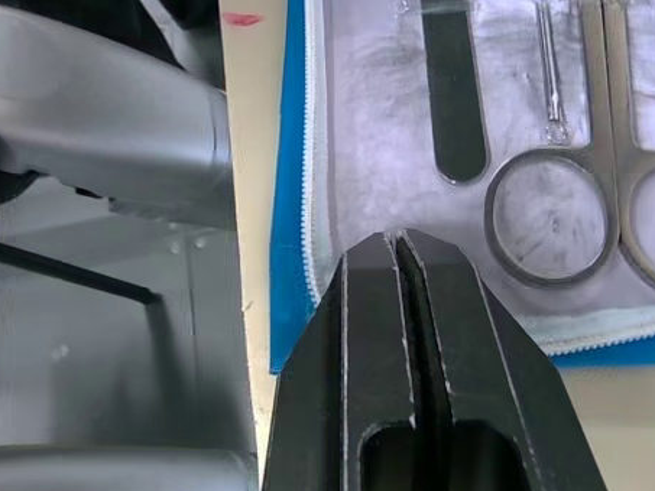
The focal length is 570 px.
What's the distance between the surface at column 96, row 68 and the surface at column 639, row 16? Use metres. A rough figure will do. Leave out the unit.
0.30
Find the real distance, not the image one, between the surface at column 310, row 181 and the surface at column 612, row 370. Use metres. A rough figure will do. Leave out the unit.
0.06
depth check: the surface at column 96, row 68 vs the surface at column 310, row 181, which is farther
surface at column 96, row 68
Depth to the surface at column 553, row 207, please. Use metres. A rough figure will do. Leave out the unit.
0.11
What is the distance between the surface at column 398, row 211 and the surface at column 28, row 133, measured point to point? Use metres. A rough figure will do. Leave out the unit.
0.25
